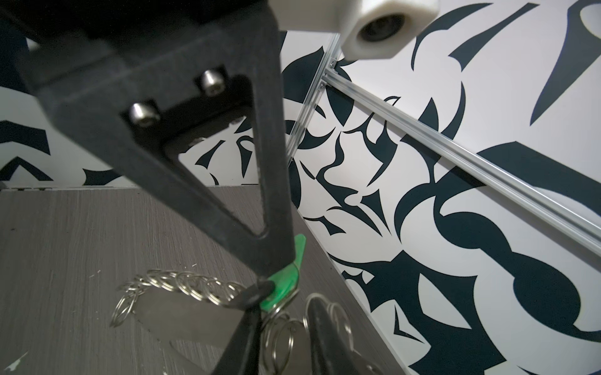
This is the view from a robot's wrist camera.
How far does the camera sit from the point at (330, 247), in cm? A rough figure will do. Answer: It's roughly 69 cm from the lens.
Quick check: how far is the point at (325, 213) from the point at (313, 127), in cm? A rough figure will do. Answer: Best guess: 28 cm.
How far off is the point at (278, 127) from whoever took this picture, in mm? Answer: That's 65 mm.
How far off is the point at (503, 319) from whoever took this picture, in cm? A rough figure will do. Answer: Roughly 38 cm.
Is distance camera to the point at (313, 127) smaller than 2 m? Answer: yes
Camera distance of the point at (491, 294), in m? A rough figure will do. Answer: About 0.39 m from the camera.
